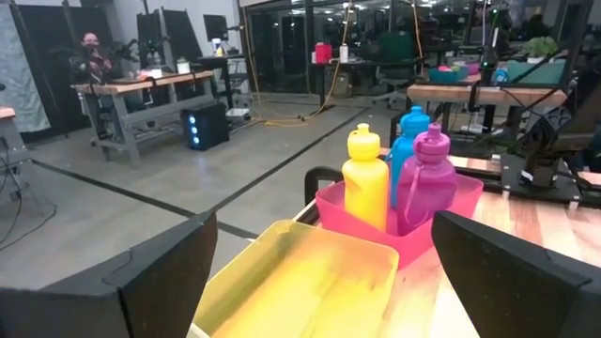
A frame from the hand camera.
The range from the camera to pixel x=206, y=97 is 3.706 m.
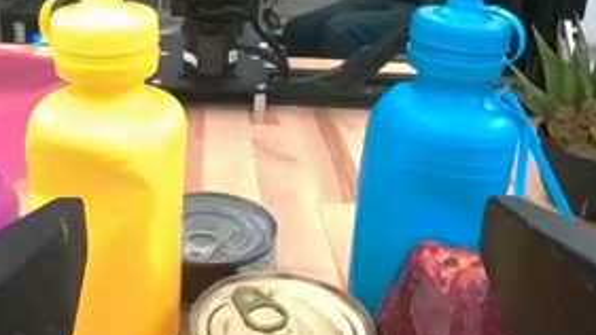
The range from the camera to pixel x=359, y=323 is 0.331 m.
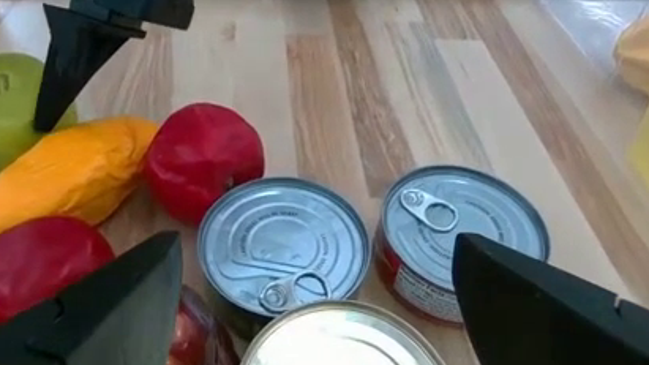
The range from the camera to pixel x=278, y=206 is 0.276 m.
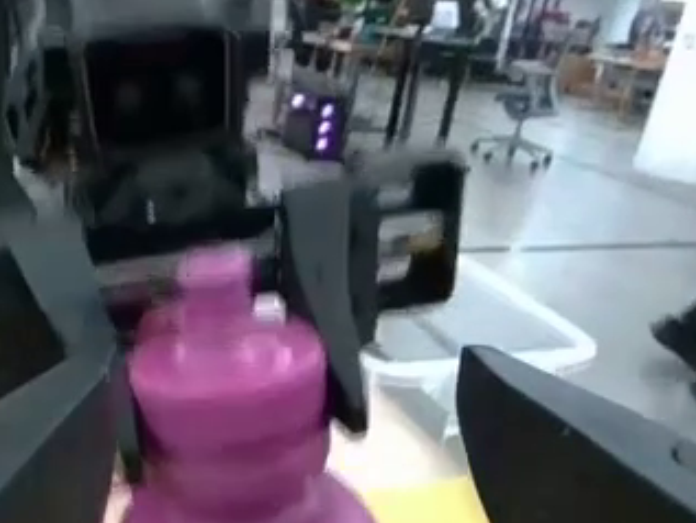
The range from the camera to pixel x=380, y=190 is 0.231 m.
